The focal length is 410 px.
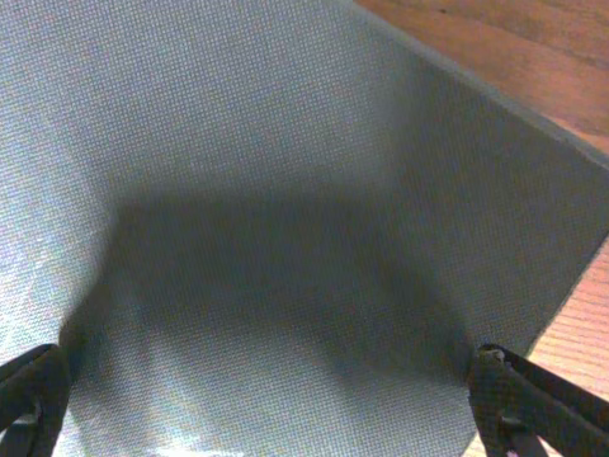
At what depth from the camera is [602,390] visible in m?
0.195

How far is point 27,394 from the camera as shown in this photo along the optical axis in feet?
0.241

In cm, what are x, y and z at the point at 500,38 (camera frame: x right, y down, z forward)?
(8.1, -7.8, 17.6)

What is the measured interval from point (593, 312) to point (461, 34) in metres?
0.133

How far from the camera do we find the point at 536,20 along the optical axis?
176mm

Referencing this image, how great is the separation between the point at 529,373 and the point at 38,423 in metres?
0.098

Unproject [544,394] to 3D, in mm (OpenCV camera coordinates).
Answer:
(43, 30, 77)

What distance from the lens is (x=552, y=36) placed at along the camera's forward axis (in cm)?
17.7

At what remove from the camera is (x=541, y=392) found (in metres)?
0.078

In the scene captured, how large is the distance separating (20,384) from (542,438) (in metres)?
0.096

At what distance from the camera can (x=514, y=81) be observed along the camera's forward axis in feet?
0.585

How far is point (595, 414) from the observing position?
6.9cm

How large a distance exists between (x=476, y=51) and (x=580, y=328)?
128 millimetres

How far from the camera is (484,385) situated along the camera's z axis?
9.5 centimetres

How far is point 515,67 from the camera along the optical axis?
178mm

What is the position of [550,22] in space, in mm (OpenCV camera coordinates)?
(100, -85, 177)

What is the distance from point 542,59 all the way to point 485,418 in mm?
151
